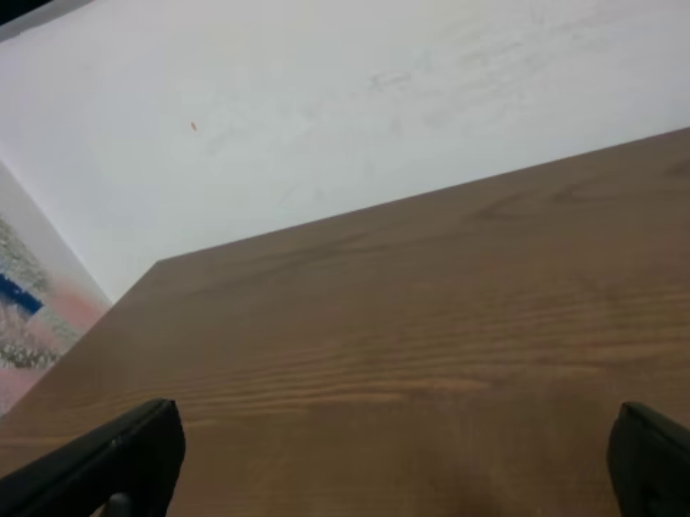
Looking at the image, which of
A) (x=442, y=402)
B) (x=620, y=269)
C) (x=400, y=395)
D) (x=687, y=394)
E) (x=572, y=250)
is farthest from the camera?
(x=572, y=250)

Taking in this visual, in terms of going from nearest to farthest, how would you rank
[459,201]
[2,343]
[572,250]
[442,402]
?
1. [442,402]
2. [572,250]
3. [459,201]
4. [2,343]

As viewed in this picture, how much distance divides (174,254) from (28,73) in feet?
1.003

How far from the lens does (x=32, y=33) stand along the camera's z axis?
63.5 cm

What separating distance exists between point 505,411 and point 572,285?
131 mm

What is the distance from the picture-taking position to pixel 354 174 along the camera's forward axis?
63.4 cm

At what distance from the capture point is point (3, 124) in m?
0.715

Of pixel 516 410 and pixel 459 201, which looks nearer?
pixel 516 410

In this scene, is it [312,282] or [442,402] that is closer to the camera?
[442,402]

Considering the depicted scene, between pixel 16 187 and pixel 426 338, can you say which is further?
pixel 16 187

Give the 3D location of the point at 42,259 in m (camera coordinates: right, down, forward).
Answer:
(-0.473, 0.001, 0.779)

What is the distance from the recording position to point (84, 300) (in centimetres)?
82.8

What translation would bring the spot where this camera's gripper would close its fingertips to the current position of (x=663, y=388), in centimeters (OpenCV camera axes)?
(17.5, 4.1, 15.6)

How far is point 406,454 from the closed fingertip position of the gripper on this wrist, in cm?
21.0

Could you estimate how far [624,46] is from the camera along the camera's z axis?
0.485 metres

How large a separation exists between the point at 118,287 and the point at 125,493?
0.827 meters

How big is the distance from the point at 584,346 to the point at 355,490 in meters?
0.174

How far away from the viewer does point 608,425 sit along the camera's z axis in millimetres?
246

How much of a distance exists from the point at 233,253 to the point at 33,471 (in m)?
0.619

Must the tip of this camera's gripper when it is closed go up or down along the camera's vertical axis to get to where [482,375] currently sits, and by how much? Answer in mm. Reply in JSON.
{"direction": "down", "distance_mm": 47}

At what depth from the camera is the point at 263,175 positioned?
0.665 metres

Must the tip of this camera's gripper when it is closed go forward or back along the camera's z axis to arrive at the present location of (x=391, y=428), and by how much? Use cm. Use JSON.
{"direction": "forward", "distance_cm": 21.1}

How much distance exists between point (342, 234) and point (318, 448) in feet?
1.052

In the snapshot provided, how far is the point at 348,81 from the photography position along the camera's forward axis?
573mm

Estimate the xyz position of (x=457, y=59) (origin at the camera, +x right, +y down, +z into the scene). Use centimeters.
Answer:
(13.2, -23.2, 53.3)

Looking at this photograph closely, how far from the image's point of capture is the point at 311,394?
0.364 m

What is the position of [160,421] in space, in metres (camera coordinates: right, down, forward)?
(-0.035, 0.031, 0.091)
